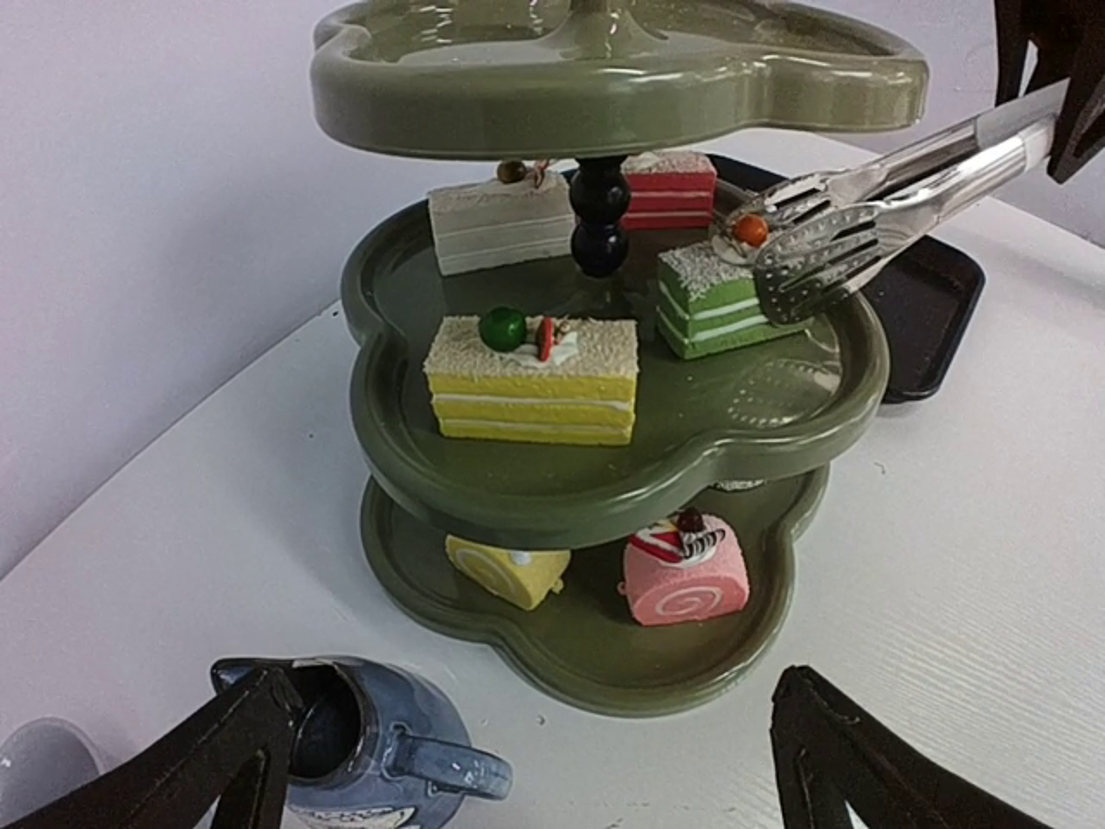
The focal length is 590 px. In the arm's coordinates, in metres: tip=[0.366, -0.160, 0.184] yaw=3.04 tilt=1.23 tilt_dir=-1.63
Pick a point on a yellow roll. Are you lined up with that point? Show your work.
Yellow roll: pixel (508, 569)
Spot straight below the gripper: (583, 810)
Offset right in the image ≈ -0.028 m
Offset up in the image ≈ 0.106 m
Image right, in the arm's axes = (cos(yaw), sin(yaw)) = (cos(3.04), sin(3.04)) = (-0.995, 0.101)
Image up, in the arm's axes = (-sin(yaw), cos(yaw)) = (-0.101, -0.995)
Move = offset right × image right + offset up × image up = -0.028 × (-0.995, 0.101) + 0.106 × (-0.101, -0.995) = (0.017, -0.108) m
New position = tip + move = (0.366, -0.160) + (0.017, -0.108) = (0.383, -0.268) m
Length of the move = √(0.017² + (-0.108)²) = 0.109 m
Lined up (within 0.02 m)? 0.109 ≥ 0.02, so no
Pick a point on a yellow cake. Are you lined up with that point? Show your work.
Yellow cake: pixel (532, 377)
Spot straight below the gripper: (583, 810)
Offset right in the image ≈ -0.002 m
Offset up in the image ≈ 0.102 m
Image right, in the arm's axes = (cos(yaw), sin(yaw)) = (cos(3.04), sin(3.04)) = (-0.995, 0.101)
Image up, in the arm's axes = (-sin(yaw), cos(yaw)) = (-0.101, -0.995)
Move = offset right × image right + offset up × image up = -0.002 × (-0.995, 0.101) + 0.102 × (-0.101, -0.995) = (-0.008, -0.102) m
New position = tip + move = (0.366, -0.160) + (-0.008, -0.102) = (0.358, -0.262) m
Length of the move = √((-0.008)² + (-0.102)²) = 0.102 m
Lined up (within 0.02 m)? 0.102 ≥ 0.02, so no
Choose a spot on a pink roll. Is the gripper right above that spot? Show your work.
Pink roll: pixel (686, 572)
Spot straight below the gripper: (583, 810)
Offset right in the image ≈ 0.053 m
Offset up in the image ≈ 0.096 m
Image right, in the arm's axes = (cos(yaw), sin(yaw)) = (cos(3.04), sin(3.04)) = (-0.995, 0.101)
Image up, in the arm's axes = (-sin(yaw), cos(yaw)) = (-0.101, -0.995)
Move = offset right × image right + offset up × image up = 0.053 × (-0.995, 0.101) + 0.096 × (-0.101, -0.995) = (-0.062, -0.090) m
New position = tip + move = (0.366, -0.160) + (-0.062, -0.090) = (0.304, -0.250) m
Length of the move = √((-0.062)² + (-0.090)²) = 0.109 m
Lined up (within 0.02 m)? 0.109 ≥ 0.02, so no
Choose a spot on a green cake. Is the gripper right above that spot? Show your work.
Green cake: pixel (726, 297)
Spot straight below the gripper: (583, 810)
Offset right in the image ≈ 0.067 m
Offset up in the image ≈ 0.143 m
Image right, in the arm's axes = (cos(yaw), sin(yaw)) = (cos(3.04), sin(3.04)) = (-0.995, 0.101)
Image up, in the arm's axes = (-sin(yaw), cos(yaw)) = (-0.101, -0.995)
Move = offset right × image right + offset up × image up = 0.067 × (-0.995, 0.101) + 0.143 × (-0.101, -0.995) = (-0.081, -0.136) m
New position = tip + move = (0.366, -0.160) + (-0.081, -0.136) = (0.285, -0.296) m
Length of the move = √((-0.081)² + (-0.136)²) = 0.158 m
Lined up (within 0.02 m)? 0.158 ≥ 0.02, so no
